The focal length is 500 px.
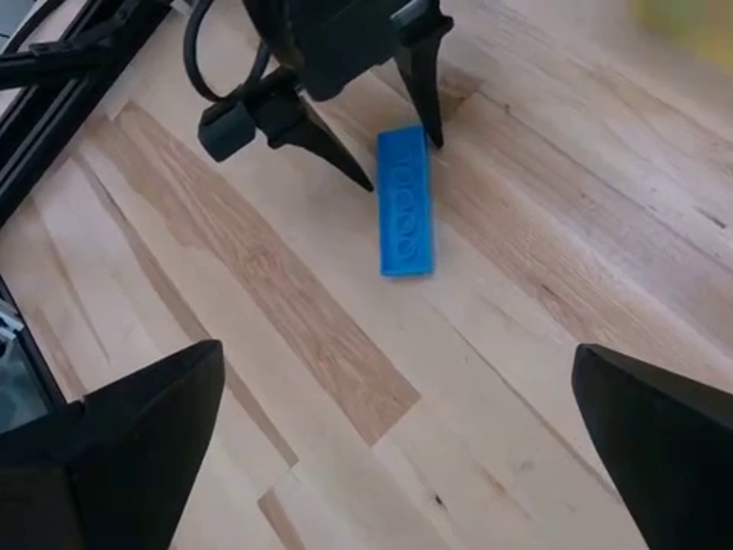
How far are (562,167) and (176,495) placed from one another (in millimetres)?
279

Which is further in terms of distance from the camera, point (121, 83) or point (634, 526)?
point (121, 83)

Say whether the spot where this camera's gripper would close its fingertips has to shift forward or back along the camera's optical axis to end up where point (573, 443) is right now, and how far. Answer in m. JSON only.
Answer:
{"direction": "forward", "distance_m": 0.159}

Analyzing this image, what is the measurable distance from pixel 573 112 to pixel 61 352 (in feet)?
1.436

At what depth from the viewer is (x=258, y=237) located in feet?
1.208

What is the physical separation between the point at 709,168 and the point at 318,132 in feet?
0.714

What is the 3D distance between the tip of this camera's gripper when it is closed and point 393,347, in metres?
0.208

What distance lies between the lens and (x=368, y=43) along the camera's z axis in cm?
22.6

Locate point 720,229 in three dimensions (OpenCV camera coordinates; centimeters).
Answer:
(18.5, -2.4, 26.2)

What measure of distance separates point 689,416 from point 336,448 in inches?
10.45

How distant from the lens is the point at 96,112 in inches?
18.20

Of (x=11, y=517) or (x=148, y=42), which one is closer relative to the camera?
(x=11, y=517)

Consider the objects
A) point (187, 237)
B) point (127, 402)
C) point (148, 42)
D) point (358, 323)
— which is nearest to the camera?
point (127, 402)

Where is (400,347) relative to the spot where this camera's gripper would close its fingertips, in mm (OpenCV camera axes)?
(13, 26, 204)

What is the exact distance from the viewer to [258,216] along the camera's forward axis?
1.220 ft

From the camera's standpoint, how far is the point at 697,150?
27.3cm

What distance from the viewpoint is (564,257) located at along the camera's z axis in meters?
0.288

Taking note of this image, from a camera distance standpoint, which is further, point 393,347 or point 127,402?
point 393,347

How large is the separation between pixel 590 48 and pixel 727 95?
79 millimetres

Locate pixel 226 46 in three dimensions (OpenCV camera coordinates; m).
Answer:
(-0.118, -0.193, 0.417)

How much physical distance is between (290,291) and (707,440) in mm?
296

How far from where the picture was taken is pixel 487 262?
303mm

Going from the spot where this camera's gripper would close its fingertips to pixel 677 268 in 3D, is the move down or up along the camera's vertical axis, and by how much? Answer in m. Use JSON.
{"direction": "up", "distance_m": 0.023}

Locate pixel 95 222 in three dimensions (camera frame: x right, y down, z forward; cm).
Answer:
(-24.1, -4.7, 43.6)

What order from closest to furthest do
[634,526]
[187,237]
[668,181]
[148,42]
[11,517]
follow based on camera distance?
[11,517], [634,526], [668,181], [187,237], [148,42]

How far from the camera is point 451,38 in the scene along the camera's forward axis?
0.340 m

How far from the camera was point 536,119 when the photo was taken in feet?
1.012
